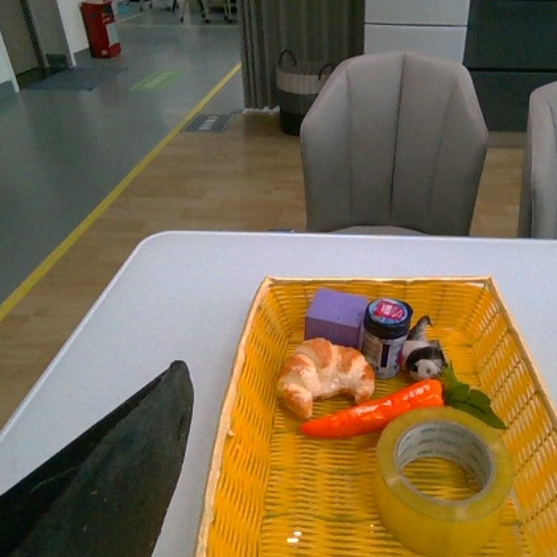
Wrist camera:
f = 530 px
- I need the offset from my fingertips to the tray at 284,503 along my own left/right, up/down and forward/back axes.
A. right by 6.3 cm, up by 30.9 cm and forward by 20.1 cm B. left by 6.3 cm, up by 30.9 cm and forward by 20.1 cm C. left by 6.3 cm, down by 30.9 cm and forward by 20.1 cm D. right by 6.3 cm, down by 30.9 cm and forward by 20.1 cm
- C
